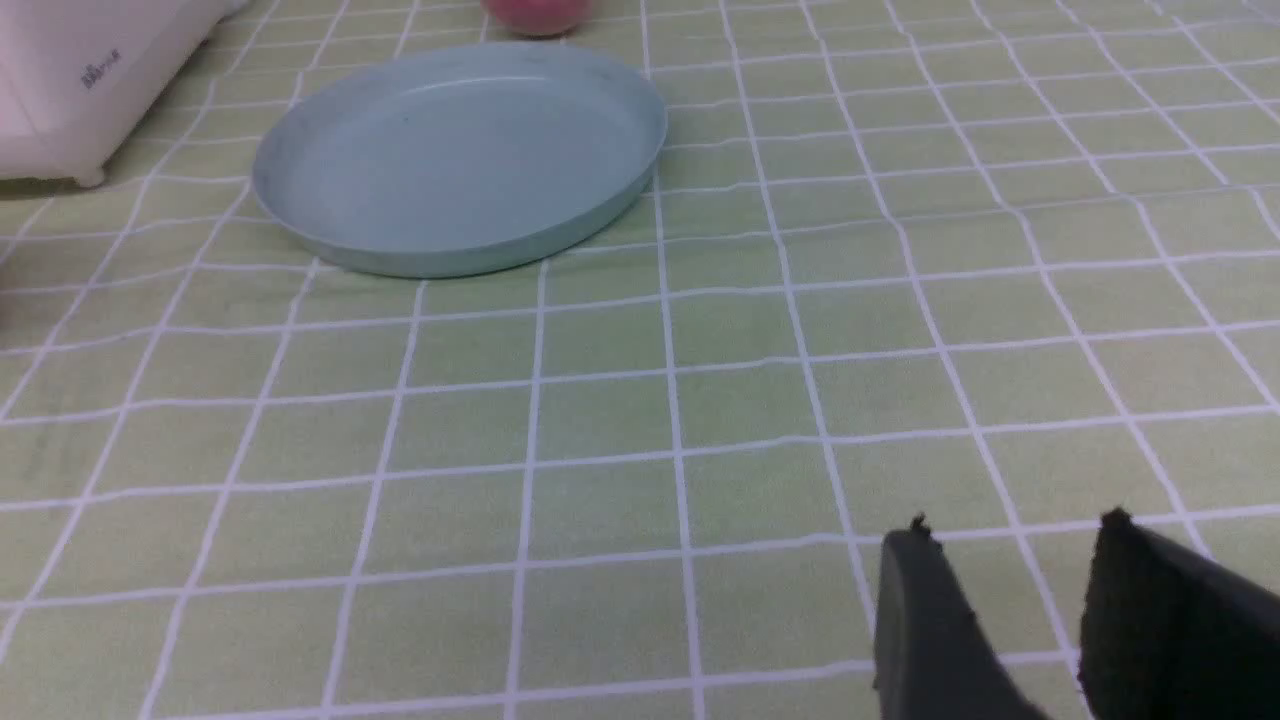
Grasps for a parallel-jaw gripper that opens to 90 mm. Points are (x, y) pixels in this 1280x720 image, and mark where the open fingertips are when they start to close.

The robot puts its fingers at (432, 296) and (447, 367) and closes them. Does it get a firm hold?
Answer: No

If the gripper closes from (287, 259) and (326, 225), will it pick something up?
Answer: No

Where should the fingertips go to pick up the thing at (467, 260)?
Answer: [[520, 223], [552, 291]]

